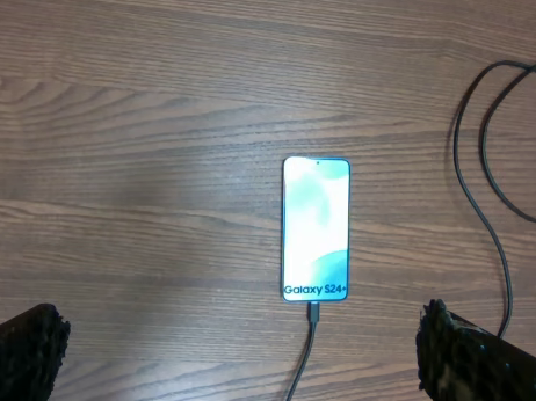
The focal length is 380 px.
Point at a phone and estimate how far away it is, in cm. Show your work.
Pixel: (317, 176)
Endpoints: (314, 301), (316, 158)
Span in the image = √((316 − 314)² + (301 − 158)²) = 143 px
Actual span ≈ 15.7 cm
Depth = focal length × actual span ÷ span in the image = 380 × 15.7 ÷ 143 = 41.7 cm
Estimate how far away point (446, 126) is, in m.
0.446
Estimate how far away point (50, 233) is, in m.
0.383
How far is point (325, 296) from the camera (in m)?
0.417
